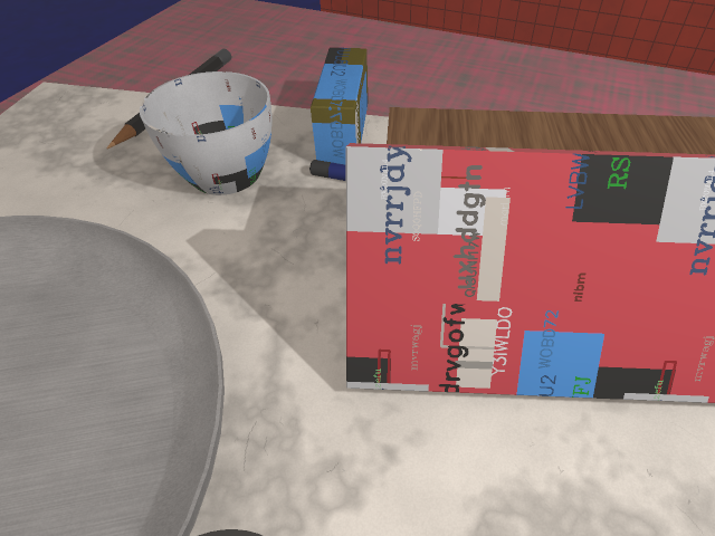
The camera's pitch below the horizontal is 47 degrees.
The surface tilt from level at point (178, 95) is 85 degrees.
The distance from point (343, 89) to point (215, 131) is 8.4cm.
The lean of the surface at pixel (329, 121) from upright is 0 degrees.
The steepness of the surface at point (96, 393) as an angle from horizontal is 0 degrees.
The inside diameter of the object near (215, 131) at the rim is 6.4cm.
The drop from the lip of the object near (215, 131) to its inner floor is 4.3cm.
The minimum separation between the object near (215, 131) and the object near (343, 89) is 2.1cm.
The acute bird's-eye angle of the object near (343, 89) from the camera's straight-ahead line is 8 degrees.
